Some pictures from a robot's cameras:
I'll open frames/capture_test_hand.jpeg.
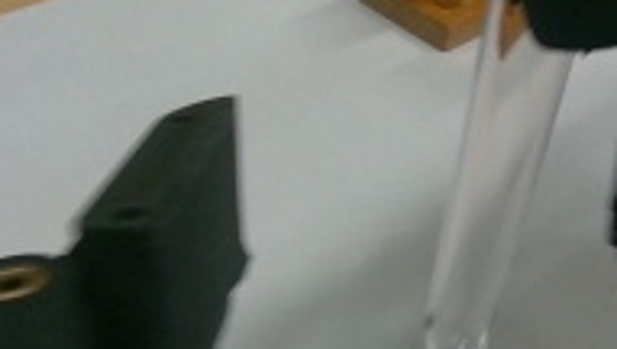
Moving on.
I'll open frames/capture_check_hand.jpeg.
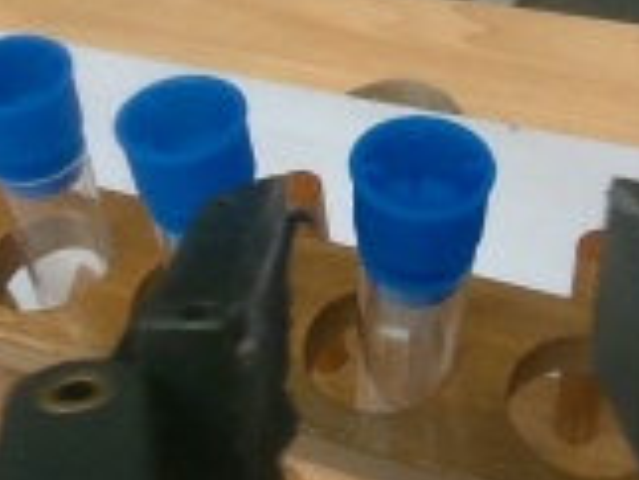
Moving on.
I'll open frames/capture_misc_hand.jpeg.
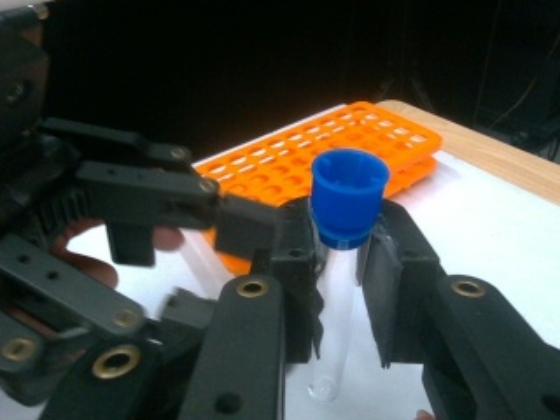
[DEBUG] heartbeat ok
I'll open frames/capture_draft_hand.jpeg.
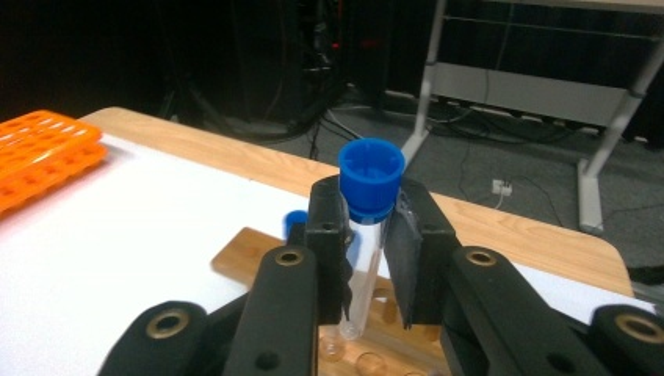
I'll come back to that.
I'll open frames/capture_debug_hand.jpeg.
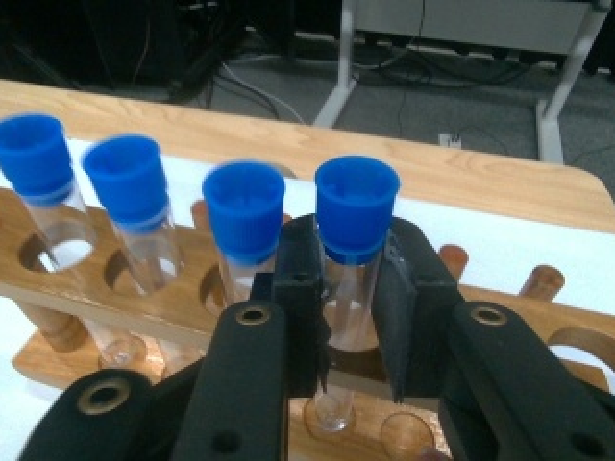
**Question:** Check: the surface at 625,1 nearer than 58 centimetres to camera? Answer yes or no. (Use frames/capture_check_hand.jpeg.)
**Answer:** no

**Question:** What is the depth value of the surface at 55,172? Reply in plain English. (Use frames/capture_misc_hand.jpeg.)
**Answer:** Around 13.2 centimetres.

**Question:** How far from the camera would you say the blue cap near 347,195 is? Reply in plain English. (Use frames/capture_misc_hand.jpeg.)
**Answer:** Its depth is about 6.8 centimetres.

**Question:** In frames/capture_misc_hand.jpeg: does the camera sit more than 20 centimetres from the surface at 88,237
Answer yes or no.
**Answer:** yes

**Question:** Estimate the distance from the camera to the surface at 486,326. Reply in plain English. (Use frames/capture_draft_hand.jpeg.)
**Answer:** Around 5.4 centimetres.

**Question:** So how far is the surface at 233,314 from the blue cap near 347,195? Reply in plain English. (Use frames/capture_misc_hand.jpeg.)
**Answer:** Around 2.8 centimetres, point to point.

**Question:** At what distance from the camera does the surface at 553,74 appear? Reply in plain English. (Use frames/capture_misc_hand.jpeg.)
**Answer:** About 121.9 centimetres from the camera.

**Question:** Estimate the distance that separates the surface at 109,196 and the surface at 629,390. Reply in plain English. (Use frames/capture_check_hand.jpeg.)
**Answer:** roughly 9.9 centimetres

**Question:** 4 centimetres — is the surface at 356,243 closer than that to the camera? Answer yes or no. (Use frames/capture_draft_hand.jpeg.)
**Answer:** no

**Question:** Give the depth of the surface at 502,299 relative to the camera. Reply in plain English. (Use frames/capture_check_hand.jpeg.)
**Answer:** It's about 13.1 centimetres away.

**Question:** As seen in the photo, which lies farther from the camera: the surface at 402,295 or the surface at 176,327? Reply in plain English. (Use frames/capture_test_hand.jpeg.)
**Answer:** The surface at 402,295 is further away.

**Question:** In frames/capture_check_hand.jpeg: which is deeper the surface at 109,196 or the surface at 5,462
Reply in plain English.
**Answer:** The surface at 109,196 lies farther out.

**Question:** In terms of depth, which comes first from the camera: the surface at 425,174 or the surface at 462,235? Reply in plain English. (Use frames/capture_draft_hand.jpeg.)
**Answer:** The surface at 462,235, I think.

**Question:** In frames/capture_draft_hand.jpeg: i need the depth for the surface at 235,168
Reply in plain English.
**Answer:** Depth: 46.8 centimetres.

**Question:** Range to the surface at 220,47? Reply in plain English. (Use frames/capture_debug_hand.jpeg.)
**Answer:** 175.7 centimetres.

